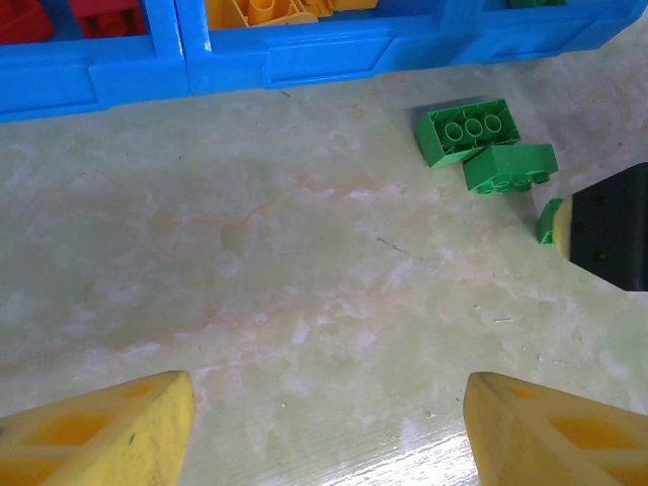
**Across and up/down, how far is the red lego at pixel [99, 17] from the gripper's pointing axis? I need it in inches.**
Left: 4.9 inches, then up: 2.9 inches

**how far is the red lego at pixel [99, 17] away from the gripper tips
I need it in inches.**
8.9 inches

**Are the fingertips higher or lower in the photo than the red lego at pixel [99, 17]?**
Lower

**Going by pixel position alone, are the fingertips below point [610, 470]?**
No

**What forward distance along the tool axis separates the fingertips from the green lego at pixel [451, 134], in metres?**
0.199 metres

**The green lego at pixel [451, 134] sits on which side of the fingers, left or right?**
Right

